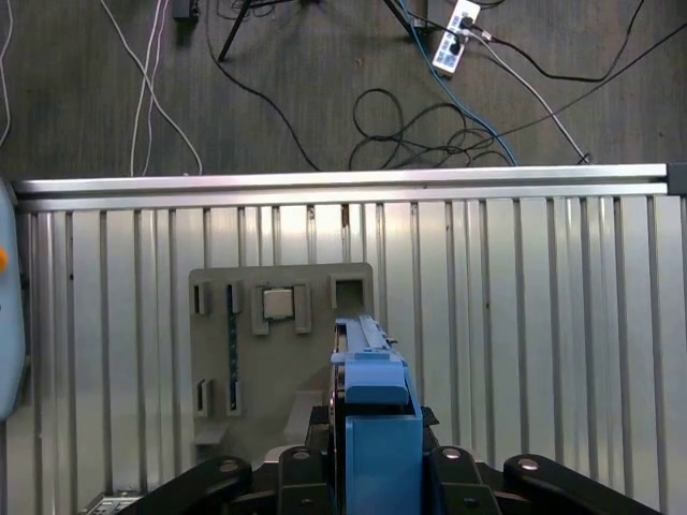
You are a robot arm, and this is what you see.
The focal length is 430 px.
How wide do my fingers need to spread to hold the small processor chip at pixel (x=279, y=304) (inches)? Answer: 1.3 inches
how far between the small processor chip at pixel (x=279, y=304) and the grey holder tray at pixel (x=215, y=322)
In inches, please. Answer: 3.0 inches
